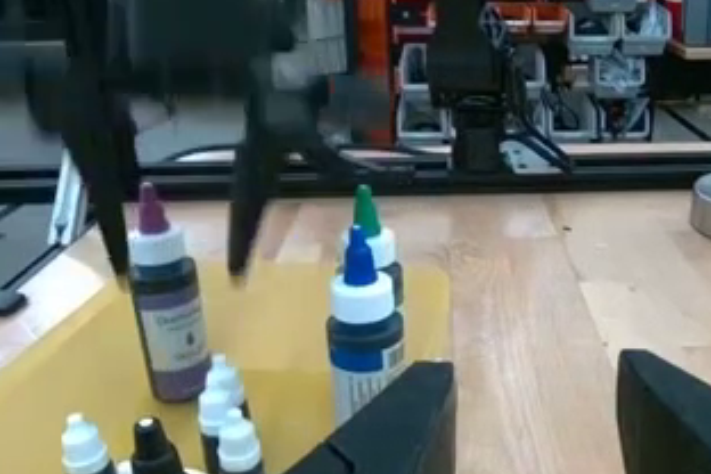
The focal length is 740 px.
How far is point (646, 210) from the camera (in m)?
0.688
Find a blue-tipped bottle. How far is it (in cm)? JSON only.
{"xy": [361, 331], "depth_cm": 27.8}
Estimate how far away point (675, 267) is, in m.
0.567
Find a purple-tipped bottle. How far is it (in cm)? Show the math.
Location: (167, 306)
Opposite edges: (145, 182), (185, 402)
Size in the image = sqrt((185 - 145)^2 + (402 - 182)^2) = 224 px
Physical size: about 11.9 cm
Depth = focal length * physical size / size in the image = 740 * 11.9 / 224 = 39.3 cm
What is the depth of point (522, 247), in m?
0.610
